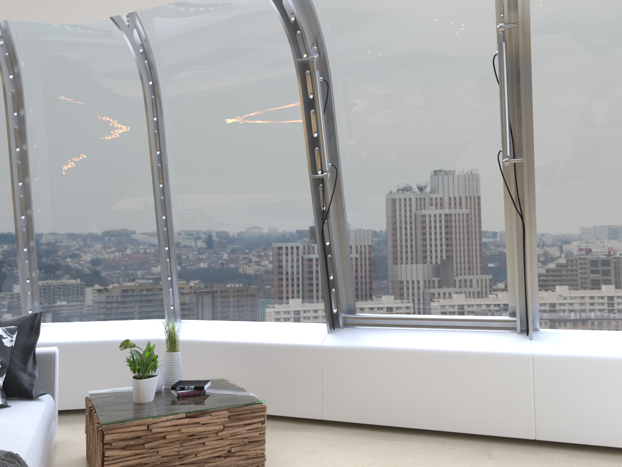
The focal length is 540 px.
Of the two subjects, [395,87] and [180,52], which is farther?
[180,52]

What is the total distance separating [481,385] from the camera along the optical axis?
3.79 metres

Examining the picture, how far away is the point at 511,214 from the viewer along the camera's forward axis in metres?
3.99

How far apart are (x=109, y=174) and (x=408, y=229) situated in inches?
108

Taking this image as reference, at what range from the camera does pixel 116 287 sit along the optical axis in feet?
17.0

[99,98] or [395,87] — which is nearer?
[395,87]

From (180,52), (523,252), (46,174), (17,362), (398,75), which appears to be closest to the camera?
(17,362)

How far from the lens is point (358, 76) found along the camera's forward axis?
4174mm

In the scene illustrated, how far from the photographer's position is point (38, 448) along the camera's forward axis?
2713 millimetres

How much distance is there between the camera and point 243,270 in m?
4.95

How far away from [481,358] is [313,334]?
4.44 feet

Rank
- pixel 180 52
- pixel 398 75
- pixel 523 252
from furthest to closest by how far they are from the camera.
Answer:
1. pixel 180 52
2. pixel 398 75
3. pixel 523 252

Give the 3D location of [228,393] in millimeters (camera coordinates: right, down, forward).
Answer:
(-545, 1055, 3565)

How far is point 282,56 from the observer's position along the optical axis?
4.28m

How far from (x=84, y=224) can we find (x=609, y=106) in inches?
173

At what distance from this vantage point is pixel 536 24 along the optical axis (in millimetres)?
3646

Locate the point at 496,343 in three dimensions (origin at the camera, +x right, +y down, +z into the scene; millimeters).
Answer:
(1339, 796, 3888)

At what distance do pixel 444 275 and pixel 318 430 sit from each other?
1561mm

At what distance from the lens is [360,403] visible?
4.10 metres

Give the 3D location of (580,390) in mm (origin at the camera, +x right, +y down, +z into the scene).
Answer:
(1789, 1040, 3569)

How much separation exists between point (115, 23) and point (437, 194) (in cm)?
271

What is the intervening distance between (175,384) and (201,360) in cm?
106
